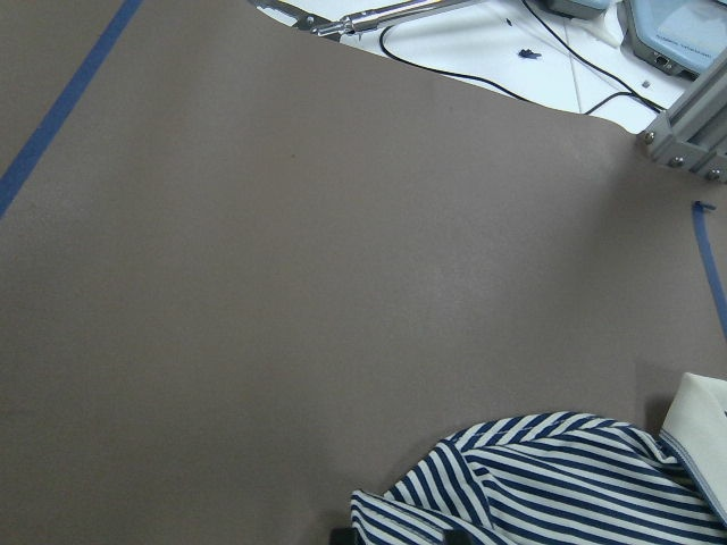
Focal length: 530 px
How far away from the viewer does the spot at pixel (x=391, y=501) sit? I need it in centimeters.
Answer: 20.4 centimeters
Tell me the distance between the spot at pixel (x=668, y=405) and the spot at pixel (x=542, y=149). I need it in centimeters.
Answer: 18.2 centimeters
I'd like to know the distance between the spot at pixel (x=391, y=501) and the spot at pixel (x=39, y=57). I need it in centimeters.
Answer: 29.3 centimeters
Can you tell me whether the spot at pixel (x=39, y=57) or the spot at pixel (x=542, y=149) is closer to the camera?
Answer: The spot at pixel (x=39, y=57)
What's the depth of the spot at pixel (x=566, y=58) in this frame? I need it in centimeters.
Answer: 64.5 centimeters
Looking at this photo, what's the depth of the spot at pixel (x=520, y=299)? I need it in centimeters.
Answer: 28.8 centimeters
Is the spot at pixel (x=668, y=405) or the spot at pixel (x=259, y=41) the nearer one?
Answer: The spot at pixel (x=668, y=405)
